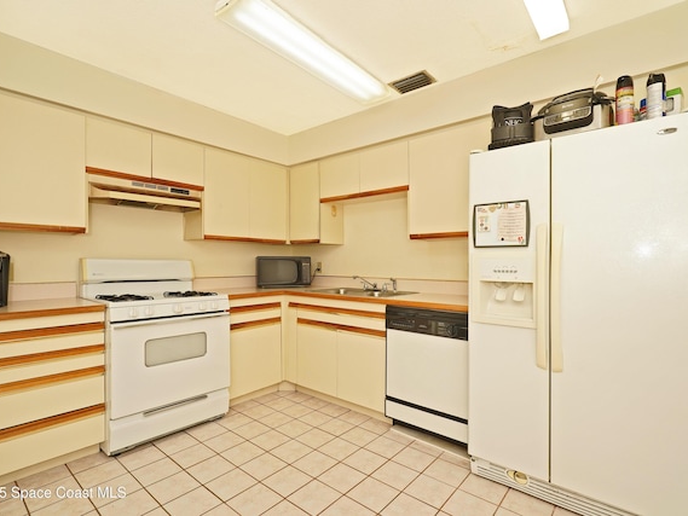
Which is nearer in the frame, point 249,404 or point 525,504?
point 525,504

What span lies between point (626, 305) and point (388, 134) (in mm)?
2186

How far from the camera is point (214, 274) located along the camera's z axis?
3580mm

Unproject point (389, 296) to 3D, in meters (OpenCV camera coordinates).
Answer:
(0.37, 0.31, 2.89)

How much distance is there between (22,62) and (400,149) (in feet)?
8.57

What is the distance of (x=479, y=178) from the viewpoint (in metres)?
2.02

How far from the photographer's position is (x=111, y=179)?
104 inches

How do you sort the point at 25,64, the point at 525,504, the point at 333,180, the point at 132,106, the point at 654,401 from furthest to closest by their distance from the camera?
the point at 333,180 > the point at 132,106 > the point at 25,64 > the point at 525,504 > the point at 654,401

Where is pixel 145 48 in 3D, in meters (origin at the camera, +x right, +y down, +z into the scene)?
(-1.28, -1.35, 2.34)

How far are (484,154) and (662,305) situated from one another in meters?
1.09

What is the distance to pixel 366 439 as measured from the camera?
249 cm

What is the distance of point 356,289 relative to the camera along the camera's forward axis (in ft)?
12.1

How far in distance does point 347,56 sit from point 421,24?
0.52m

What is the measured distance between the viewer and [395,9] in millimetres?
1958

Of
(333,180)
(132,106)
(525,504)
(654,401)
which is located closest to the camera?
(654,401)

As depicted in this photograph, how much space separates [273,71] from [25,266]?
2.18 metres

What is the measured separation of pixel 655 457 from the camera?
59.9 inches

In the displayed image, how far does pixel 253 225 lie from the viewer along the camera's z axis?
3566 mm

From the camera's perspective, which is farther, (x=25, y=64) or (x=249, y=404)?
(x=249, y=404)

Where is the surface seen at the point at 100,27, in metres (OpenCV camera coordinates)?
(-1.43, -1.36, 2.13)

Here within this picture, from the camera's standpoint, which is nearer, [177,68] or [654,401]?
[654,401]

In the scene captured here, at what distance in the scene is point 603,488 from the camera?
164cm

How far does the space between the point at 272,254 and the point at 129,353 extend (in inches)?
79.3
